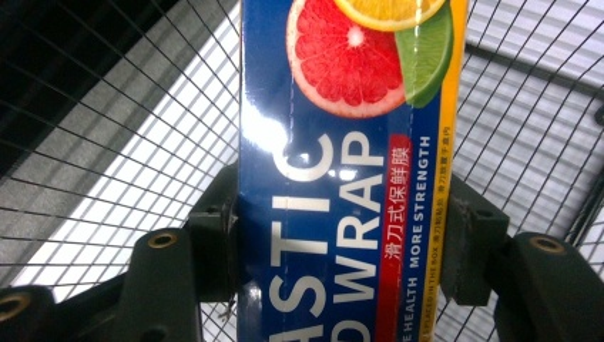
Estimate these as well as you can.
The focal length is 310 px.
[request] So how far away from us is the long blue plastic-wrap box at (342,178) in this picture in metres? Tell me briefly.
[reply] Estimated at 0.067 m.
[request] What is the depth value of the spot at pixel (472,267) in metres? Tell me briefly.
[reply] Depth: 0.066 m.
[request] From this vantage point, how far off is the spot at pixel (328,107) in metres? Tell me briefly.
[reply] I'd say 0.064 m.
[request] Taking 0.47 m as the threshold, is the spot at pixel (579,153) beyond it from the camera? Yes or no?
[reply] No.
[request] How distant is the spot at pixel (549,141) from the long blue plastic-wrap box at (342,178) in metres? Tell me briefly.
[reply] About 0.196 m.
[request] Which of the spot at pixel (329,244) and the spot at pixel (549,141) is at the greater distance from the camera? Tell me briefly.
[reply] Probably the spot at pixel (549,141).
